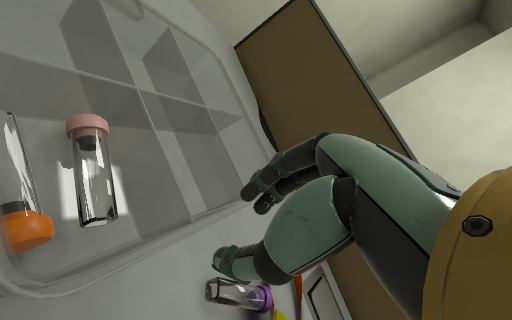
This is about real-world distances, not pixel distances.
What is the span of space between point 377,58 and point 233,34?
1.882 metres

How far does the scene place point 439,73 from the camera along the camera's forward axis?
215.3 cm

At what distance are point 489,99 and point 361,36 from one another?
1201 mm

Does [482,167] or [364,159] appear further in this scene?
[482,167]

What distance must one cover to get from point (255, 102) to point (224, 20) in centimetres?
121.0

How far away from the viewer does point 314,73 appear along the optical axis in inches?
26.08

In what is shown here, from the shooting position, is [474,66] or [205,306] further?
[474,66]

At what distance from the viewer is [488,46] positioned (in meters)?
2.009

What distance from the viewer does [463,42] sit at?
2.665m

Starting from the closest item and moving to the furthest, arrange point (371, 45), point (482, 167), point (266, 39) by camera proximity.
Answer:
1. point (266, 39)
2. point (482, 167)
3. point (371, 45)

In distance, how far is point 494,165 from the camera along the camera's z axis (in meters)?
1.896

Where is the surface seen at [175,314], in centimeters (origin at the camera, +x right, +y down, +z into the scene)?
(-6.5, 12.4, 18.7)

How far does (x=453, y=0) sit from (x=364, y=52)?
0.872 metres

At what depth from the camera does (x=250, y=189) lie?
161mm

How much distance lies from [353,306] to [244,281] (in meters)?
0.567

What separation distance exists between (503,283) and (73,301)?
192 millimetres

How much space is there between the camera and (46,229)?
0.121 metres

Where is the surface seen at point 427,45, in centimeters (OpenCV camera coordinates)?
(208.3, -139.1, 283.1)

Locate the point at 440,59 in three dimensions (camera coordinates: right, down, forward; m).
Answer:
(2.177, -1.186, 2.750)

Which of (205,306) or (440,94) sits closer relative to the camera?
(205,306)

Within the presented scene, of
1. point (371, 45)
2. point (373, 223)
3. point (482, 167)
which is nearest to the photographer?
point (373, 223)

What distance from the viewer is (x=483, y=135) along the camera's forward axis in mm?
1952

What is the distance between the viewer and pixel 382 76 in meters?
3.028
